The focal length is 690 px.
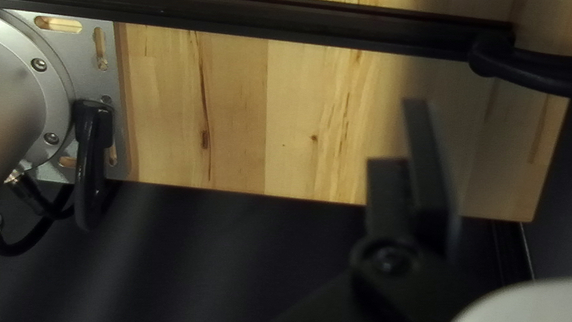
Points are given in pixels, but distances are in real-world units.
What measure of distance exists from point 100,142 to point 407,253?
0.39 meters

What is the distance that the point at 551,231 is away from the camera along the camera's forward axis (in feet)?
2.10

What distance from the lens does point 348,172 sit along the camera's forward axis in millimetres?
477

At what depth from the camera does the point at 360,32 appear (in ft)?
1.29

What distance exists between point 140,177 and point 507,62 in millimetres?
268

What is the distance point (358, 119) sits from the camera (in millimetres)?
450

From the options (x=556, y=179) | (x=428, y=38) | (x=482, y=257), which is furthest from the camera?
(x=482, y=257)

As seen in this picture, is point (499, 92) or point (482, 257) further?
point (482, 257)

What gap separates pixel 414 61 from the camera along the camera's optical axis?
41.7cm

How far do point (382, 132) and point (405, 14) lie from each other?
0.09 meters

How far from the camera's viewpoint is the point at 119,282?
646 millimetres

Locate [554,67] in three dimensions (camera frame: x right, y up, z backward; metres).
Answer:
(0.148, 0.051, -0.368)

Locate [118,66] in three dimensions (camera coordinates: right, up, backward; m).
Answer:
(-0.104, 0.060, -0.445)

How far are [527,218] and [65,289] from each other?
407mm

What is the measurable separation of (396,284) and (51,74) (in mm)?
396

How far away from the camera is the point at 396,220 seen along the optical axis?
11.5 cm

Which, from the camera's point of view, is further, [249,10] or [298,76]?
[298,76]

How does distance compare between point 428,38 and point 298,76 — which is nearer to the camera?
point 428,38

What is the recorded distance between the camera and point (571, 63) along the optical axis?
37.3 cm

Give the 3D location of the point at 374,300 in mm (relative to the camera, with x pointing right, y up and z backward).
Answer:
(13, -20, -98)

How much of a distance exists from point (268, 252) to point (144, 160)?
20.8cm

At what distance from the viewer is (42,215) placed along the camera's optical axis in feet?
1.67

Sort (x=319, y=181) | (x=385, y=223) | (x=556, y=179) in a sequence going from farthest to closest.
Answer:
(x=556, y=179)
(x=319, y=181)
(x=385, y=223)
